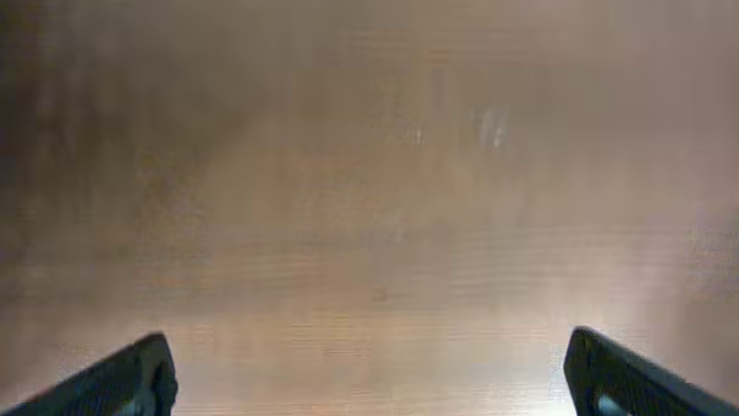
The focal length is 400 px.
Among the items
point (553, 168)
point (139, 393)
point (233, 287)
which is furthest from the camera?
point (553, 168)

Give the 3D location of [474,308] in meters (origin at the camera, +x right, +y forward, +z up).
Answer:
(0.068, 0.257, -0.065)

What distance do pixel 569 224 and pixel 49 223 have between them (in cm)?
33.7

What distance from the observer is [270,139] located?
267 millimetres

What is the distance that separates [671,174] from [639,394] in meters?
0.275

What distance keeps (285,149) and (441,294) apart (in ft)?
0.459

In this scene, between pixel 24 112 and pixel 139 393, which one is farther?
pixel 24 112

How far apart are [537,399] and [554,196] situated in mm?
133

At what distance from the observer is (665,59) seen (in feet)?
0.966

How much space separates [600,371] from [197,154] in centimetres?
25.1

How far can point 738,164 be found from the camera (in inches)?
11.20

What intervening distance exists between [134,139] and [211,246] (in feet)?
0.288

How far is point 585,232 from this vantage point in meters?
0.270

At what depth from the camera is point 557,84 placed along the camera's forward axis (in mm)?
286

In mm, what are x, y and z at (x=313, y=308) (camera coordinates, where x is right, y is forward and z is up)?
(-35, 251, -63)

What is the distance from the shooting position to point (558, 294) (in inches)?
10.30

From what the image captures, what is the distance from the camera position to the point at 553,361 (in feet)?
0.835

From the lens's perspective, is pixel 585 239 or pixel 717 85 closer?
pixel 585 239

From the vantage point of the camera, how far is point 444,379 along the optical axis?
24.9 cm

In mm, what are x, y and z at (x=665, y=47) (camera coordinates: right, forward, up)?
(222, 296, 121)

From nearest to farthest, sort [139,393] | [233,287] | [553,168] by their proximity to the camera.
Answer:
[139,393], [233,287], [553,168]

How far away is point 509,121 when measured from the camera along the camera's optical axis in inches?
10.99

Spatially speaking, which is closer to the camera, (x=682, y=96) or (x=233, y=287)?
(x=233, y=287)
